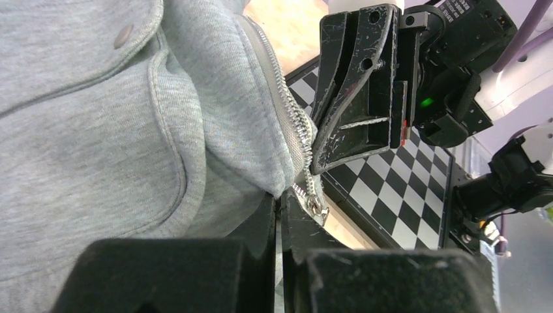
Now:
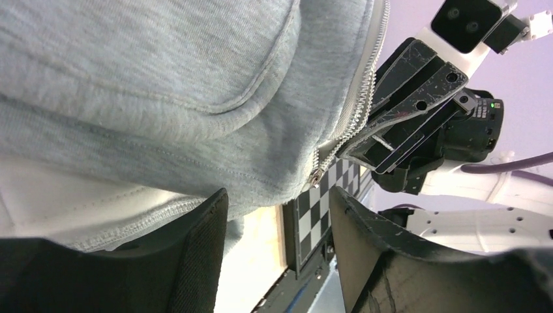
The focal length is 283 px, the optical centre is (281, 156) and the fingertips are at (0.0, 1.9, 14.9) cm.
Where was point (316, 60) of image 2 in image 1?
[234, 114]
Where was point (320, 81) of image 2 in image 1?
[251, 132]
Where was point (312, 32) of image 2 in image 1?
[216, 92]
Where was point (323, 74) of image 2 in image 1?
[248, 123]
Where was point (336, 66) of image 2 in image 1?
[252, 108]
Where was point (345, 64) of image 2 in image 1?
[259, 100]
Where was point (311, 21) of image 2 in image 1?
[210, 84]
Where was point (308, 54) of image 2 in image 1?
[224, 112]
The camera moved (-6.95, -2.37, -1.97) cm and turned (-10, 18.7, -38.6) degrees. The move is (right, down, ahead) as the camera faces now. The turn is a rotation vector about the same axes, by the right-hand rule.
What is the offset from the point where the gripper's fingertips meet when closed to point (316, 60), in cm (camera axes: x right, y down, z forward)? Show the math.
In image 1: (234, 114)
Lens distortion: small
With the camera's turn undone = (234, 114) rotated by (10, -18.7, 38.6) degrees = (194, 2)
Disparity in x = 194 - 316 = -122 px
Pixels from centre = 194 - 281 = -87 px
Depth = (focal length * move right - pixels from centre * move ahead) / disparity = (283 * (-6.95) - (-87) * (-1.97)) / (-122) = (-1966.85 - 171.39) / (-122) = -2138.24 / (-122) = 17.5 cm
Right of the camera = (x - centre x) * depth / focal length = (316 - 281) * 17.5 / 283 = 2.2 cm
Down from the camera = (y - centre y) * depth / focal length = (60 - 156) * 17.5 / 283 = -5.9 cm
From the fingertips = (right, down, depth) - fingertips = (2.2, -5.9, 17.5) - (0.0, 1.9, 14.9) = (2.2, -7.8, 2.6) cm
If I closed now, would that point be between the fingertips? no
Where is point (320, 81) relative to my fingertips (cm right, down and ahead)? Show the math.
In image 1: (251, 132)
Lens distortion: small
With the camera's turn undone = (251, 132) rotated by (10, -18.7, 38.6) degrees = (198, 33)
Disparity in x = 198 - 320 = -122 px
Pixels from centre = 198 - 281 = -83 px
Depth = (focal length * move right - pixels from centre * move ahead) / disparity = (283 * (-6.95) - (-83) * (-1.97)) / (-122) = (-1966.85 - 163.51) / (-122) = -2130.36 / (-122) = 17.5 cm
Right of the camera = (x - centre x) * depth / focal length = (320 - 281) * 17.5 / 283 = 2.4 cm
Down from the camera = (y - centre y) * depth / focal length = (81 - 156) * 17.5 / 283 = -4.6 cm
From the fingertips = (right, down, depth) - fingertips = (2.4, -4.6, 17.5) - (0.0, 1.9, 14.9) = (2.4, -6.5, 2.6) cm
If I closed now, would that point be between the fingertips? no
